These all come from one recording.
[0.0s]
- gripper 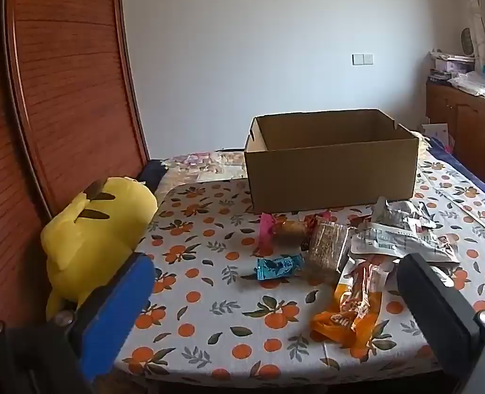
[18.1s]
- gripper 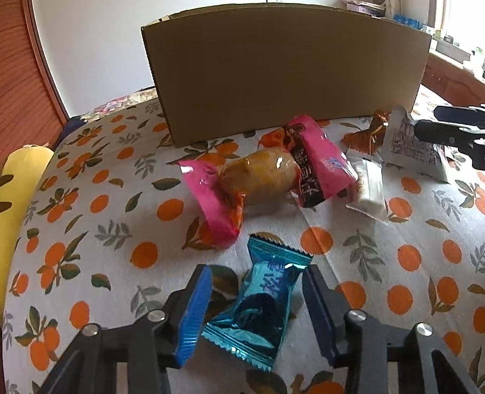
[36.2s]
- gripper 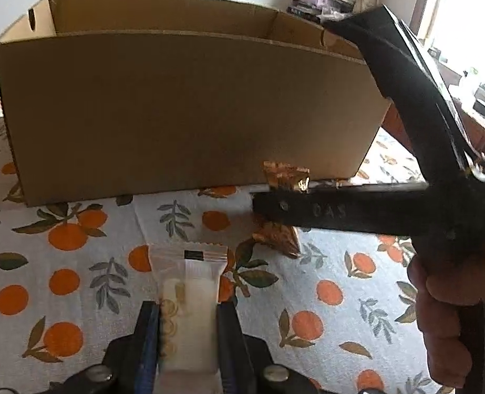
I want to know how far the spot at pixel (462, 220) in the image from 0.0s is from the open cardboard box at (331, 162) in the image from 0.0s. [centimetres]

26 cm

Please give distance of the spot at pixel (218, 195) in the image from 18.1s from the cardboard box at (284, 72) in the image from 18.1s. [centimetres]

Around 13 cm, point to point.

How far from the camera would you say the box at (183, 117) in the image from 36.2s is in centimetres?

Maybe 20 cm.

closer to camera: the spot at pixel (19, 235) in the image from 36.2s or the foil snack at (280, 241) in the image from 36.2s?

The spot at pixel (19, 235) in the image from 36.2s is closer.

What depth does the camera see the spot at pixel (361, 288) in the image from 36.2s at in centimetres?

Maybe 22 cm.

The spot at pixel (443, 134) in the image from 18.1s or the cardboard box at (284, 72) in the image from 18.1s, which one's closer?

The spot at pixel (443, 134) in the image from 18.1s.

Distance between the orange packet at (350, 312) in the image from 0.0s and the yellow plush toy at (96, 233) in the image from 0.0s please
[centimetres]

I'd say 60 cm.

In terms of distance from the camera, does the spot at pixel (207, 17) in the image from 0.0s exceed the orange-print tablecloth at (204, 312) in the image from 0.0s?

yes

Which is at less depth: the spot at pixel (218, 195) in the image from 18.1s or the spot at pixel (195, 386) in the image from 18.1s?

The spot at pixel (195, 386) in the image from 18.1s is closer to the camera.

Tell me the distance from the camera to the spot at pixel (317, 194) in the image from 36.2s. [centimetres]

Somewhere near 15 cm.

